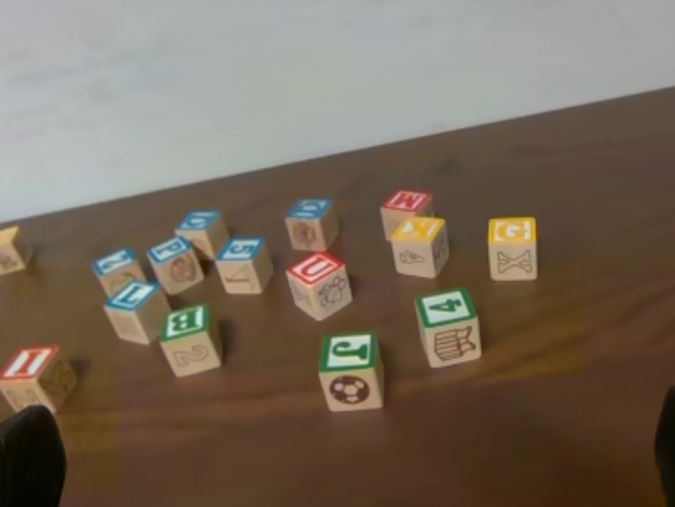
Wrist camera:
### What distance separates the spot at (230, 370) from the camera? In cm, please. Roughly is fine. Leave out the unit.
37

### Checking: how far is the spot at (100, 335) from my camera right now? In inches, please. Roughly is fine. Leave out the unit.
17

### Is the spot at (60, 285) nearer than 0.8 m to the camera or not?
yes

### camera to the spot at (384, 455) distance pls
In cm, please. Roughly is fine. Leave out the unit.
30

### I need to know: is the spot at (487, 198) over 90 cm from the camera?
no

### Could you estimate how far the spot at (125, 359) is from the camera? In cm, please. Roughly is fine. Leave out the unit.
40

